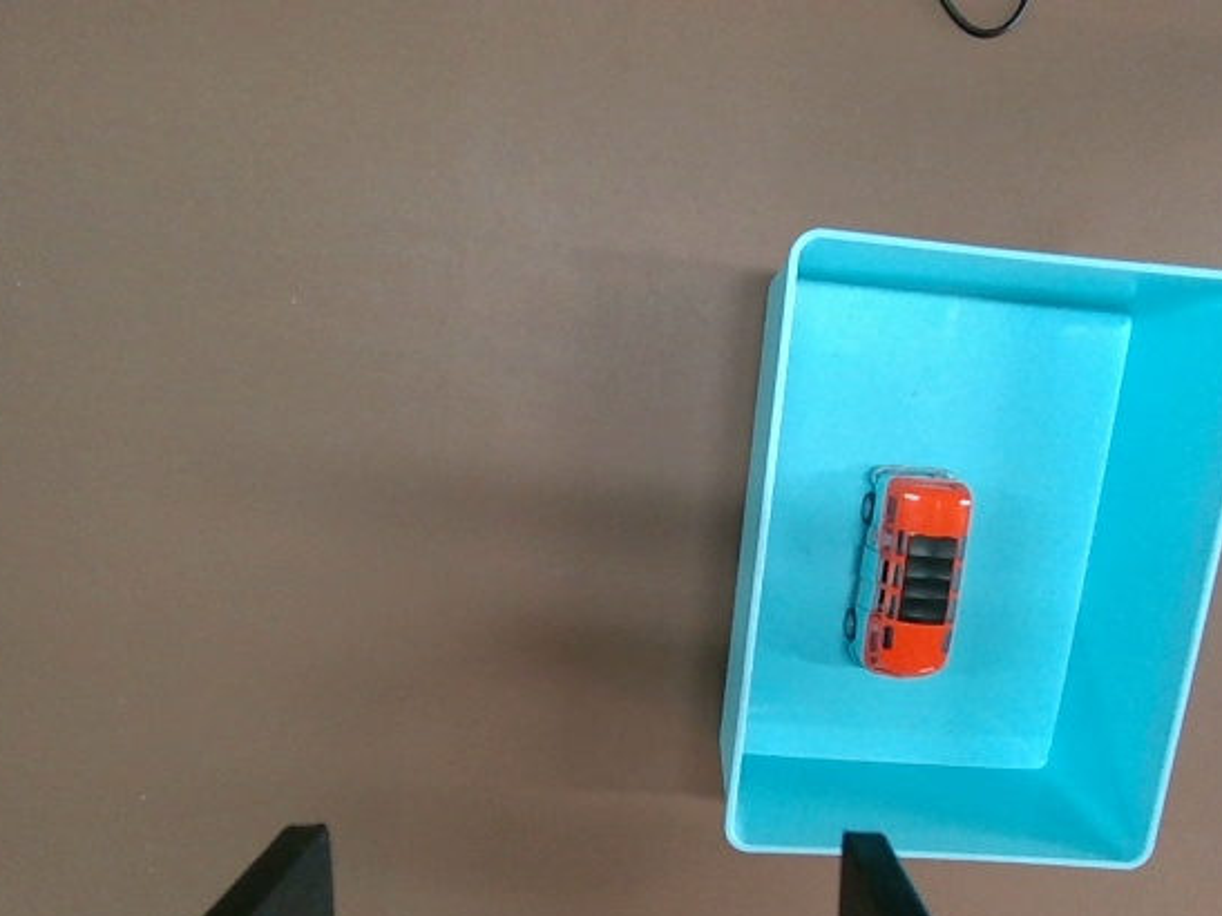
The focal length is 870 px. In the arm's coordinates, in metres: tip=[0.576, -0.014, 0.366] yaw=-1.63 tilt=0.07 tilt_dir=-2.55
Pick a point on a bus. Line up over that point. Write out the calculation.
Bus: at (917, 575)
Going straight down, the gripper lands at: (601, 535)
Offset right in the picture ≈ 0.175 m
Offset up in the picture ≈ -0.017 m
Picture right, in the arm's axes = (cos(yaw), sin(yaw)) = (cos(-1.63), sin(-1.63)) = (-0.059, -0.998)
Picture up, in the arm's axes = (-sin(yaw), cos(yaw)) = (0.998, -0.059)
Move = offset right × picture right + offset up × picture up = 0.175 × (-0.059, -0.998) + (-0.017) × (0.998, -0.059) = (-0.027, -0.174) m
New position = tip + move = (0.576, -0.014) + (-0.027, -0.174) = (0.549, -0.188) m
Length of the move = √((-0.027)² + (-0.174)²) = 0.176 m
Already lined up (within 0.02 m)? 0.176 ≥ 0.02, so no
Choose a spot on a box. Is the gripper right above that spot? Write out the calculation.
Box: at (1001, 380)
Going straight down, the gripper lands at: (601, 535)
Offset right in the picture ≈ 0.242 m
Offset up in the picture ≈ 0.090 m
Picture right, in the arm's axes = (cos(yaw), sin(yaw)) = (cos(-1.63), sin(-1.63)) = (-0.059, -0.998)
Picture up, in the arm's axes = (-sin(yaw), cos(yaw)) = (0.998, -0.059)
Move = offset right × picture right + offset up × picture up = 0.242 × (-0.059, -0.998) + 0.090 × (0.998, -0.059) = (0.076, -0.247) m
New position = tip + move = (0.576, -0.014) + (0.076, -0.247) = (0.652, -0.261) m
Length of the move = √(0.076² + (-0.247)²) = 0.258 m
Lined up (within 0.02 m)? 0.258 ≥ 0.02, so no
